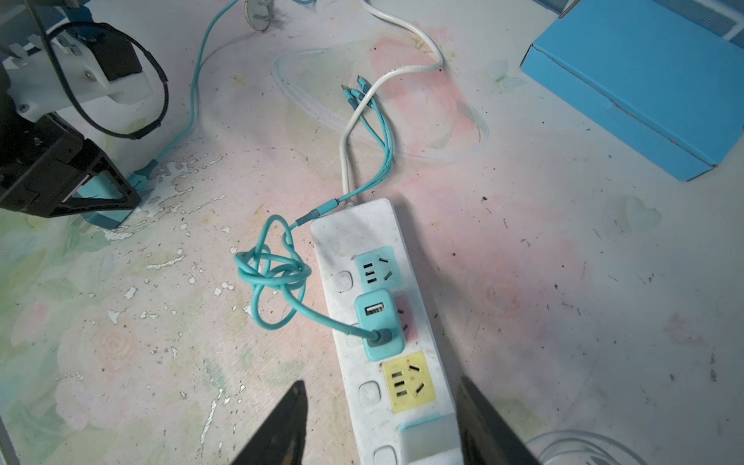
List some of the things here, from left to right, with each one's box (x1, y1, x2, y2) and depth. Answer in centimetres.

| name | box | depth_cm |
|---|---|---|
| white power strip | [311, 199, 463, 465] | 20.0 |
| blue box | [521, 0, 744, 181] | 25.4 |

